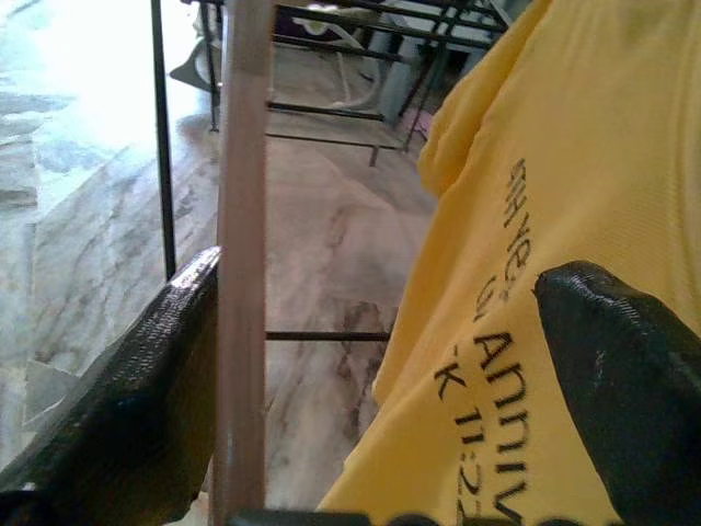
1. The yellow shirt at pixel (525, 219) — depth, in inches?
approximately 10.7 inches
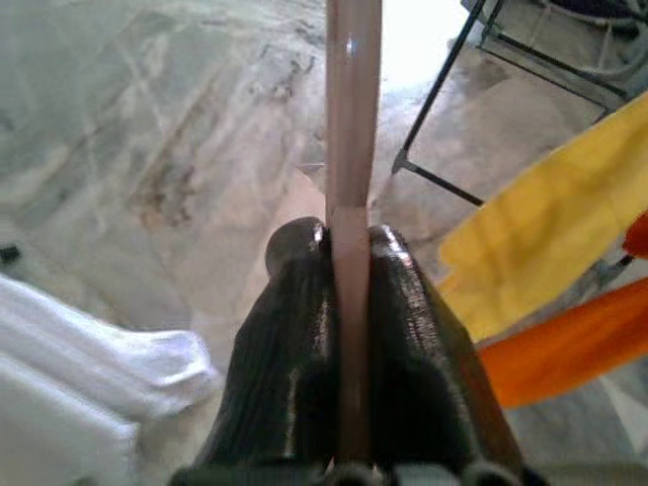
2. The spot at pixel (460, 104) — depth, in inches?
approximately 48.6 inches
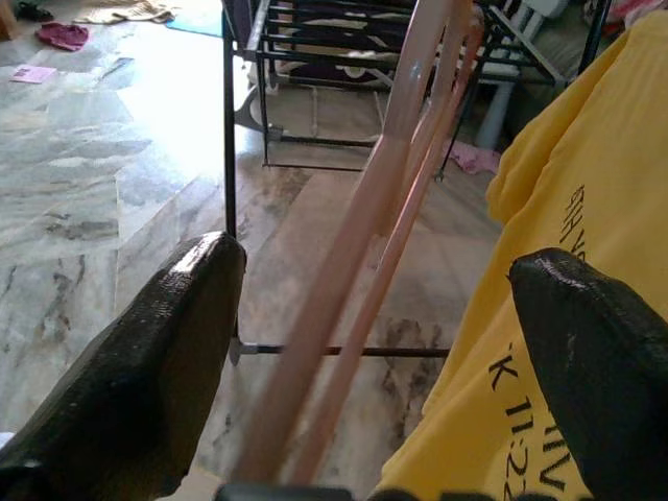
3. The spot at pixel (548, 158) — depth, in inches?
approximately 14.3 inches
